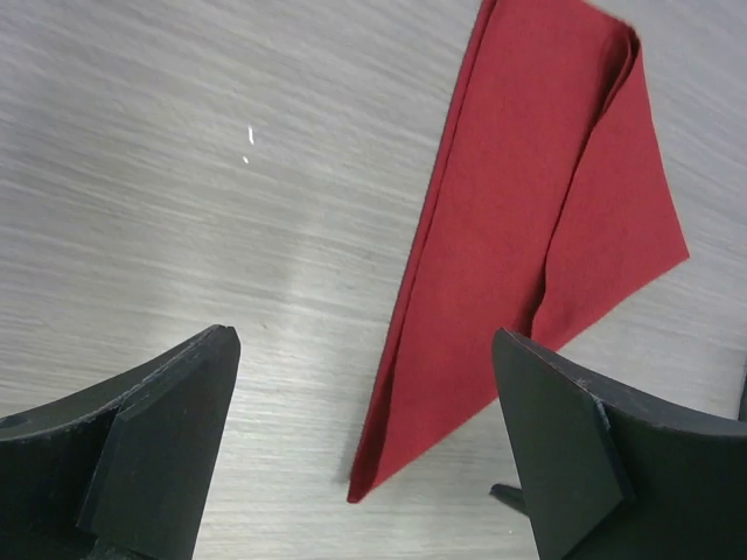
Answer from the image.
Query: The cloth located at (549, 221), left of the hand or right of it?
Result: The cloth located at (549, 221)? right.
Query: How far does the hand need to go straight ahead to be even with the cloth located at (549, 221)? Roughly is fine.
Result: About 0.23 m, forward only.
